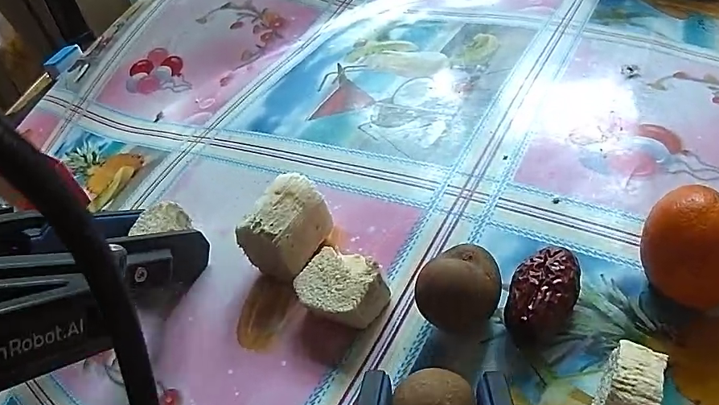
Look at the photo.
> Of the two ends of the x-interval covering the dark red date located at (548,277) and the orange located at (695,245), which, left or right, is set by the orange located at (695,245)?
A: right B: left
A
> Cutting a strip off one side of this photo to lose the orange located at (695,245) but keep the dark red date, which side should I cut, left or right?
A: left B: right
B
